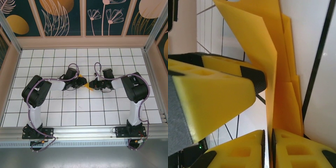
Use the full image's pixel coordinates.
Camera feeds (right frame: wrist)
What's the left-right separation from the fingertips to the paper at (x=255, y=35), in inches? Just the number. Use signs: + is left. 0.4
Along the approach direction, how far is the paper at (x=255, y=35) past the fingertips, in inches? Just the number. 1.6
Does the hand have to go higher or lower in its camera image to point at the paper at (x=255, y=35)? up
